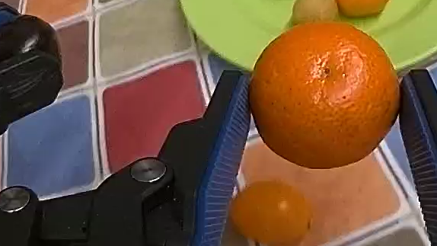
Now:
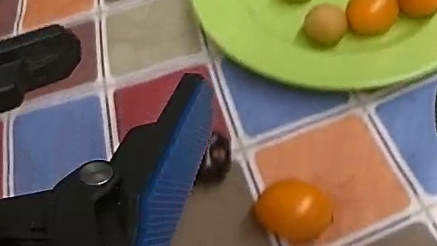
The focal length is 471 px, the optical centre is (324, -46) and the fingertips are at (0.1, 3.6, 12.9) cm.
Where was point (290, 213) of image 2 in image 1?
[266, 216]
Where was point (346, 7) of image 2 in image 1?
out of view
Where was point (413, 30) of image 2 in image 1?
[407, 14]
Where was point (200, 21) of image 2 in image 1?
[187, 17]
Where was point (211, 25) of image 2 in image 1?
[196, 20]
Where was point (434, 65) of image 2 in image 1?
[431, 52]
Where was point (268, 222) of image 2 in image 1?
[244, 226]
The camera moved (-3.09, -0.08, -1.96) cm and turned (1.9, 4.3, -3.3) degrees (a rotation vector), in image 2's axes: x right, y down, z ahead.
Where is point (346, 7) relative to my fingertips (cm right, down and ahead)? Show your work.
Same point in image 1: out of view, so can't triangulate
Depth: about 31.3 cm
Right of the camera = (x - centre x) * depth / focal length = (346 - 324) * 31.3 / 471 = 1.5 cm
Down from the camera = (y - centre y) * depth / focal length = (7 - (-46)) * 31.3 / 471 = 3.5 cm
Offset = (right, down, depth) - fingertips = (1.5, 3.5, 31.3) - (0.1, 3.6, 12.9) = (1.4, -0.1, 18.4) cm
Between the fingers? no
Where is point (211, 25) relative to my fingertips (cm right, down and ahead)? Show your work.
Same point in image 1: (196, 20)
Lens distortion: small
Corrected for the turn = (196, 20) rotated by (-1.9, -4.3, 3.3) degrees = (152, 29)
Parallax in x = 152 - 211 = -59 px
Pixels from centre = 152 - 324 = -172 px
Depth = (focal length * move right - pixels from centre * move ahead) / parallax = (471 * (-3.09) - (-172) * (-1.96)) / (-59) = (-1455.39 - 337.12) / (-59) = -1792.51 / (-59) = 30.4 cm
Right of the camera: about -7.6 cm
Down from the camera: about 4.7 cm
Offset = (right, down, depth) - fingertips = (-7.6, 4.7, 30.4) - (0.1, 3.6, 12.9) = (-7.7, 1.1, 17.5) cm
Between the fingers? no
